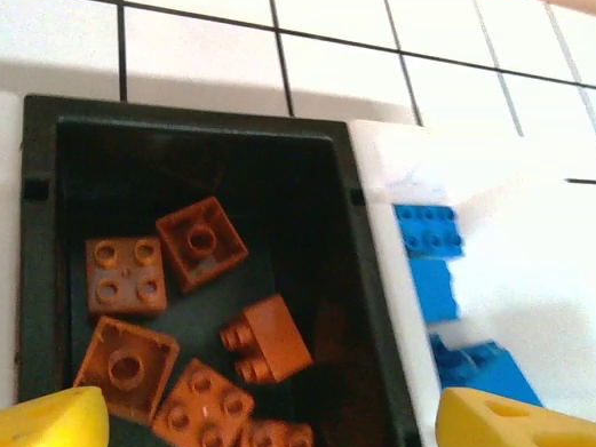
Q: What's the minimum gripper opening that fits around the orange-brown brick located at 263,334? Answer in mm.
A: About 27 millimeters.
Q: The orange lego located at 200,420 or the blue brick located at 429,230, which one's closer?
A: The orange lego.
